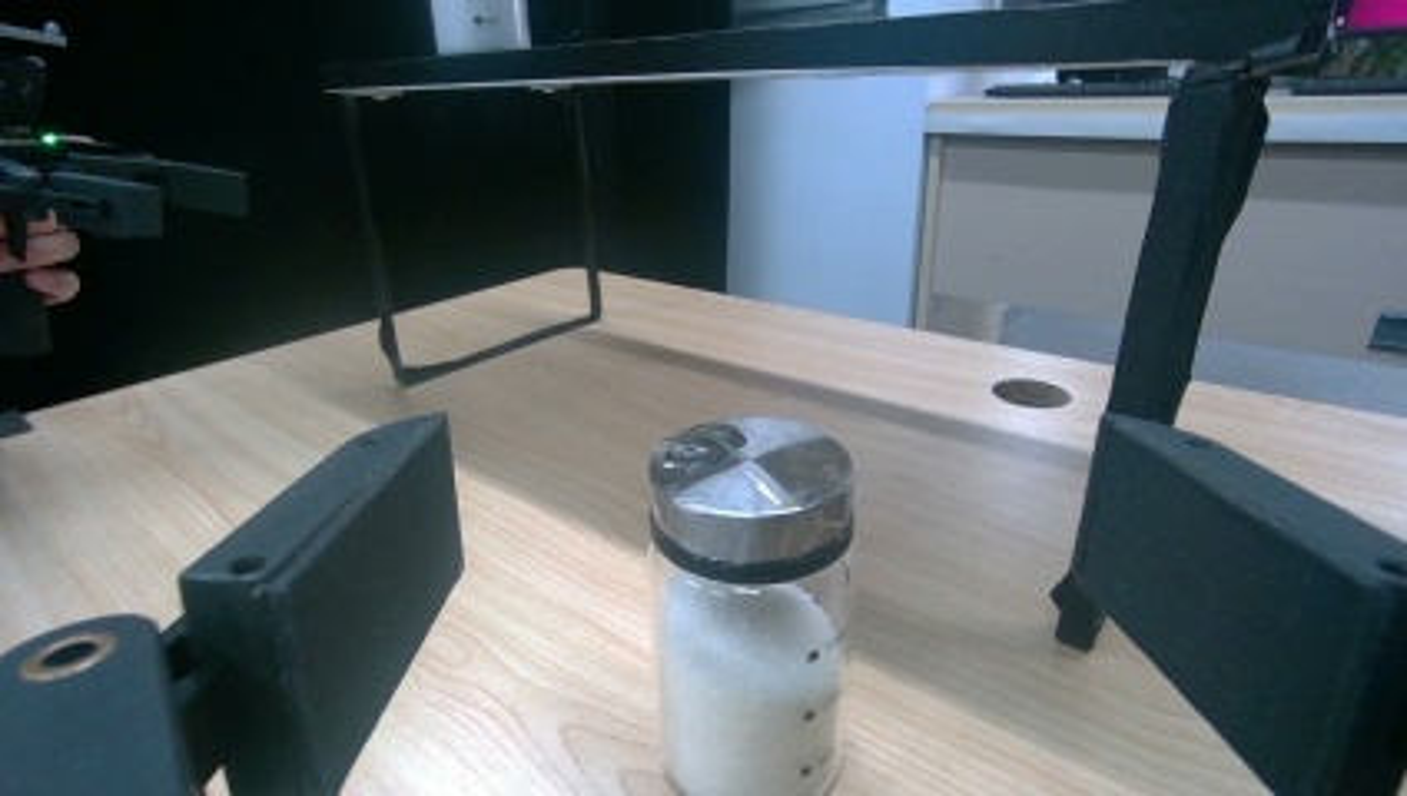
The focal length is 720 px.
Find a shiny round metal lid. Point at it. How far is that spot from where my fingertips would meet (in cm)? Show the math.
Where the fingertips would meet: pixel (759, 440), depth ≈ 11.2 cm
Shiny round metal lid: pixel (748, 472), depth ≈ 22.8 cm
Forward = object depth − fingertip depth = 22.8 − 11.2 = 11.6 cm
Right of the fingertips ≈ 0.6 cm
Down from the fingertips ≈ 1.7 cm
Distance = √(forward² + right² + down²) = √(11.6² + 0.6² + 1.7²) = 11.7 cm
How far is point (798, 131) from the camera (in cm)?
184.0
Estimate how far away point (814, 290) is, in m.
1.95
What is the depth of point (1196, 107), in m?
0.23
